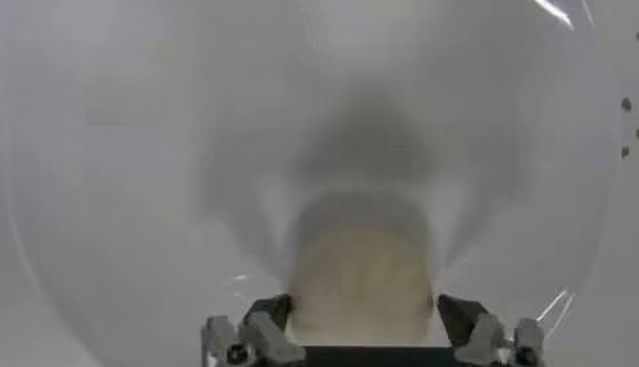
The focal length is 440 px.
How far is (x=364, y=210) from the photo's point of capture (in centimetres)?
24.5

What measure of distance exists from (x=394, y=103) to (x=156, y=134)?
129 mm

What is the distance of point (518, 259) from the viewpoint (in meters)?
0.250

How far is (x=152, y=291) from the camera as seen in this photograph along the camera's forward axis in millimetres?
236

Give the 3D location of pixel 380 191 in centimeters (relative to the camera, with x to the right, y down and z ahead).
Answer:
(3.5, 0.5, 24.6)

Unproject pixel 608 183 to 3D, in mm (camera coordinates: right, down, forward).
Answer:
(172, 0, 248)

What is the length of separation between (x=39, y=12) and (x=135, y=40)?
4.2cm

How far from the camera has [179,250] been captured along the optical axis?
9.40 inches

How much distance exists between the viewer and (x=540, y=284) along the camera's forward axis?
0.250 meters

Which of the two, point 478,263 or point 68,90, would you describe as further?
point 478,263

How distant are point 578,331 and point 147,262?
0.255 metres

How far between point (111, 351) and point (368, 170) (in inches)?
6.57

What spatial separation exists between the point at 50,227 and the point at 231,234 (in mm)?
88

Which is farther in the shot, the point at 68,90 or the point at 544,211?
the point at 544,211

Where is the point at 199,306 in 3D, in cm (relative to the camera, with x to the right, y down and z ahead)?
(-6.5, 6.7, 24.0)

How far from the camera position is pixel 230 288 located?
0.792 ft

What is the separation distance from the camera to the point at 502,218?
24.9 cm

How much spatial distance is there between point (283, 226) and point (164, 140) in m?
0.077

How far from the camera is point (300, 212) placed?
0.243 m

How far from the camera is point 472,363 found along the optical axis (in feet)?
0.466
